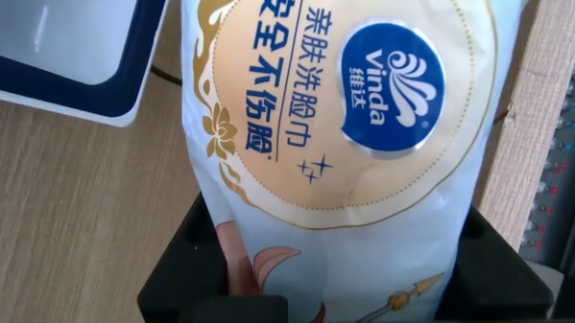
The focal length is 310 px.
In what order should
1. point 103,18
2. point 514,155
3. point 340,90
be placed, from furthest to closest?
point 514,155, point 103,18, point 340,90

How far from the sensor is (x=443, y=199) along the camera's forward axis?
66 mm

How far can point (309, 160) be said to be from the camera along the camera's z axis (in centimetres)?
6.6

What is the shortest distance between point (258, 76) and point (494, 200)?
7.32 inches

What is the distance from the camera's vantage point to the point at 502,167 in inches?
7.33

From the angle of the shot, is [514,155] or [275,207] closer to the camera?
[275,207]

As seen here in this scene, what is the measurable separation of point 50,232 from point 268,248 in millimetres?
198

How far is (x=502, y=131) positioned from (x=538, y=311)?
0.493ft

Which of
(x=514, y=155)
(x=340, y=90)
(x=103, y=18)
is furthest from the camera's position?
(x=514, y=155)

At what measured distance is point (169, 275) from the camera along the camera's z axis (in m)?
0.075

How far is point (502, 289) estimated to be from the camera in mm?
68

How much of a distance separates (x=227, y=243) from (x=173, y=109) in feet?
0.690

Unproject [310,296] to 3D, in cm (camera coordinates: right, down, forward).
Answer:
(0.6, 3.2, 7.4)

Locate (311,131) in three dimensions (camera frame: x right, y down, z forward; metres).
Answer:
(0.005, -0.006, 0.064)

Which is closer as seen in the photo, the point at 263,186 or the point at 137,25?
the point at 263,186

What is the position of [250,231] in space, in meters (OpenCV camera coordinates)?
(-0.009, 0.017, 0.074)

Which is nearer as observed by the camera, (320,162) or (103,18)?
(320,162)

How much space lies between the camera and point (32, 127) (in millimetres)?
177

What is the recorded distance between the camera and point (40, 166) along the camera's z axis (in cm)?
18.6

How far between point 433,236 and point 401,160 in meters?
0.020

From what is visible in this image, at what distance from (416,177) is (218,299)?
1.91 inches

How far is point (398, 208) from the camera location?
0.066 metres

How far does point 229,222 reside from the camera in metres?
0.078
